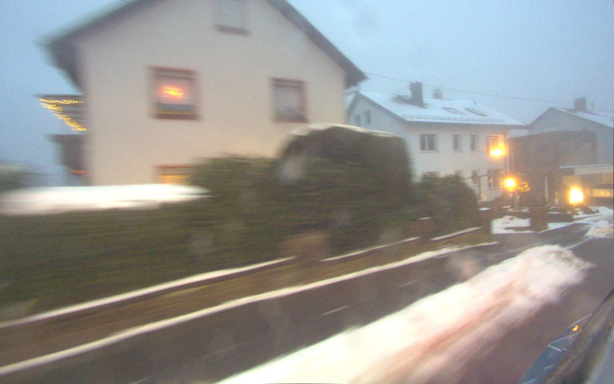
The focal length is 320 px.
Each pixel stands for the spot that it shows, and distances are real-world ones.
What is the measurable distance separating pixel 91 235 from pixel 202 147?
6669 mm

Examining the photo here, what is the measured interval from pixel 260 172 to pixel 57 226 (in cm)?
231

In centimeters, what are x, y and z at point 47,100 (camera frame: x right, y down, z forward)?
(-874, -290, 1088)

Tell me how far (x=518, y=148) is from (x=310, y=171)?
96.2 ft

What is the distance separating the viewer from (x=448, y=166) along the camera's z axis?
81.3 ft

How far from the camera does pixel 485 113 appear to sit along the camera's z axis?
28585 mm

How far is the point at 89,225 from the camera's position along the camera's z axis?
119 inches

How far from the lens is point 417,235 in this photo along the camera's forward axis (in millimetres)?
6750

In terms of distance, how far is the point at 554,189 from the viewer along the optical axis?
992 inches

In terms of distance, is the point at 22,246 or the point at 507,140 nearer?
the point at 22,246

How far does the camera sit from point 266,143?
33.7 feet

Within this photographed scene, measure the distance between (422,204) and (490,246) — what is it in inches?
97.2

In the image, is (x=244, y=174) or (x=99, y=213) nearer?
(x=99, y=213)

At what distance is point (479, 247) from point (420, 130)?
17.4 metres

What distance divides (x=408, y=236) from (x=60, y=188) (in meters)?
5.84

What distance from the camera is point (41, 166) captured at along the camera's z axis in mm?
3856

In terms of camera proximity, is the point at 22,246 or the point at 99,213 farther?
the point at 99,213

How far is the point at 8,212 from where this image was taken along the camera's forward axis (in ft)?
8.83

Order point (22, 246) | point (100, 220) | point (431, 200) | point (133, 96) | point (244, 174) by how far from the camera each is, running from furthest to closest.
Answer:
point (431, 200), point (244, 174), point (133, 96), point (100, 220), point (22, 246)

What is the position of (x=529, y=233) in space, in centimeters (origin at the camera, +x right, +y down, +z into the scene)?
(789, 150, 1104)

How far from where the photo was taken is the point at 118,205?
3.21 meters

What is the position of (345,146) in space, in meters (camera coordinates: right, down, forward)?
(0.74, -0.69, 5.48)

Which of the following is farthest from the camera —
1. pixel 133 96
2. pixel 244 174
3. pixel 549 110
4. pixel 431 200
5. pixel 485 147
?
pixel 549 110
